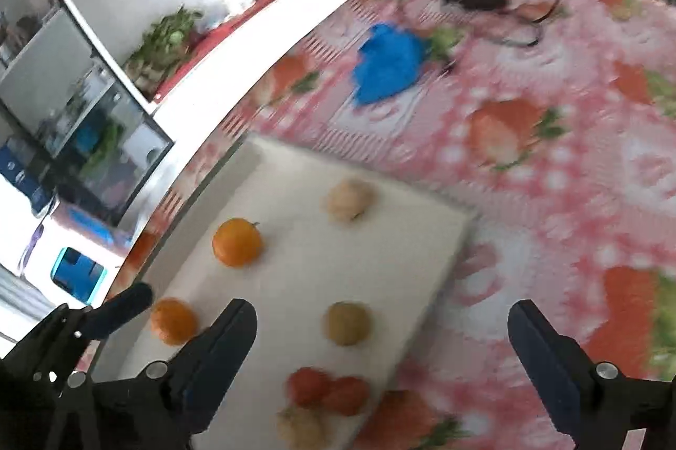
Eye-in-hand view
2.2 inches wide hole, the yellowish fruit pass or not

Yes.

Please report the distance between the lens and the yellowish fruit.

6.6 inches.

